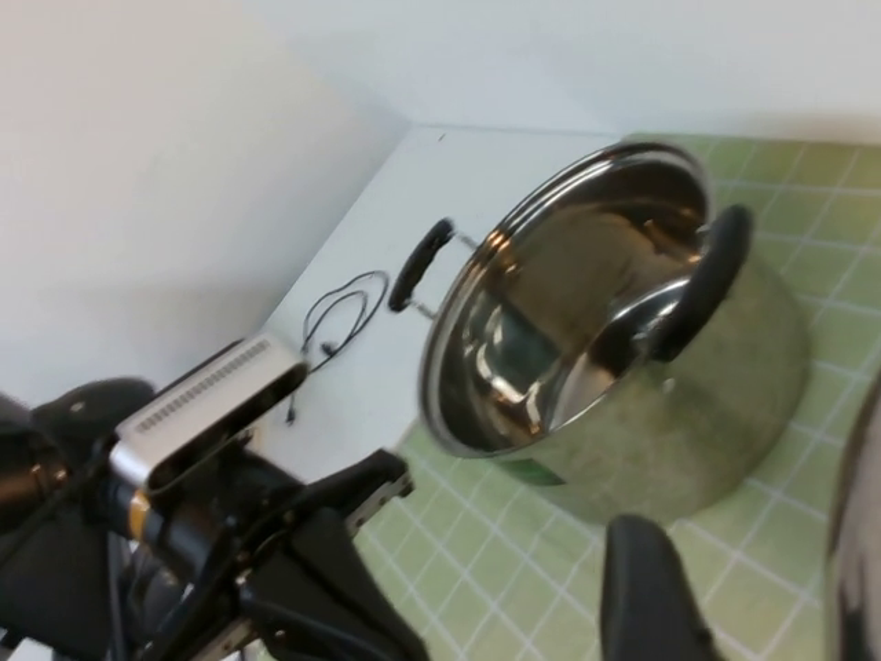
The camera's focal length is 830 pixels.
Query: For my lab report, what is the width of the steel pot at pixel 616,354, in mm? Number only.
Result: 230
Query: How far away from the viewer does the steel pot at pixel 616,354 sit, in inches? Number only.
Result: 24.4
